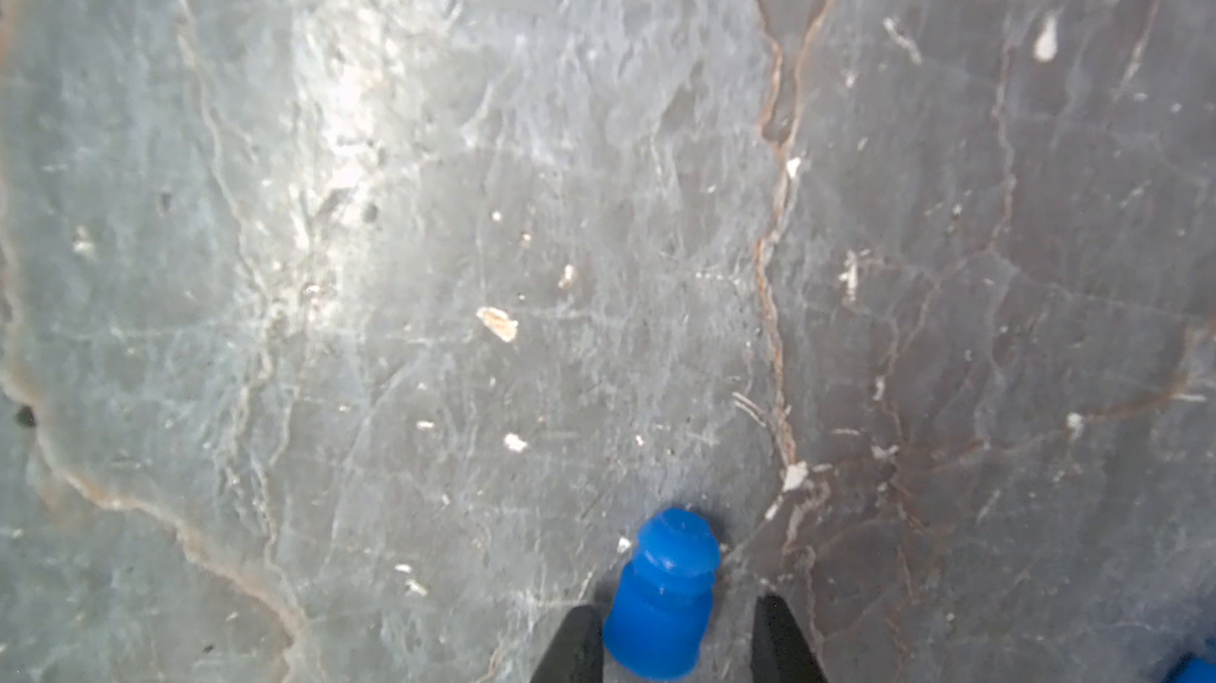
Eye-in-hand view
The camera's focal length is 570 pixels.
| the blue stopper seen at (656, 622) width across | 16 millimeters |
